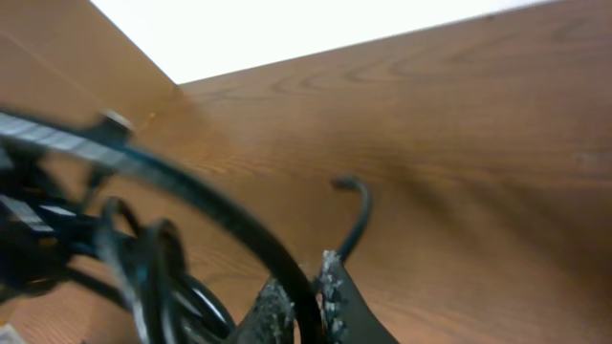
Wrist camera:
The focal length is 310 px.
Question: Compute the depth of the surface at <577, 114> in camera coordinates.
Answer: About 14.6 in.

Question: Determine whether the surface at <582, 76> is located at a distance greater than 30 in from the camera. Answer yes or no.
Answer: no

Question: From where the camera is, is the surface at <115, 43> the more distant one compared to the surface at <487, 126>? Answer yes or no.
Answer: yes

Question: Tell me which of the surface at <165, 65> and the surface at <578, 63> sits nearer to the lens.
Answer: the surface at <578, 63>

Question: Work out how far the surface at <385, 227> is from the camera's viewpoint.
Answer: 16.2 in, roughly.

